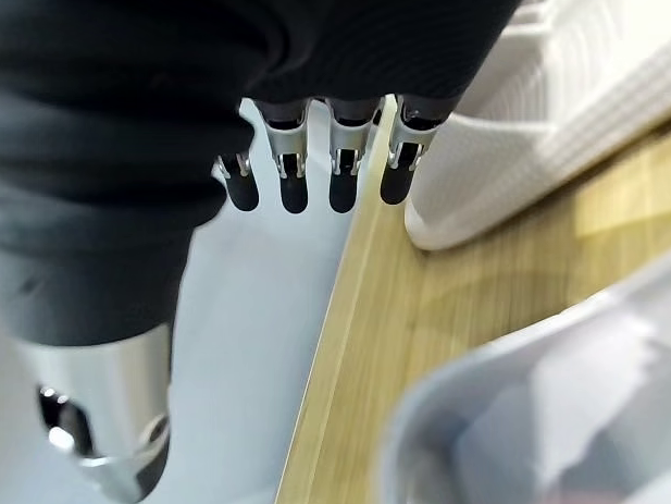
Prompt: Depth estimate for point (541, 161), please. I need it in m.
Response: I'd estimate 0.172 meters.

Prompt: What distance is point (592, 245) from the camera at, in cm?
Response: Depth: 15.0 centimeters.

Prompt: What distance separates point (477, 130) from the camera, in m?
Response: 0.193 meters or so.

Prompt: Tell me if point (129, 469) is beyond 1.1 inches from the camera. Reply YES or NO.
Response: YES

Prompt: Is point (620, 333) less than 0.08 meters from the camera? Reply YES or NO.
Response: NO

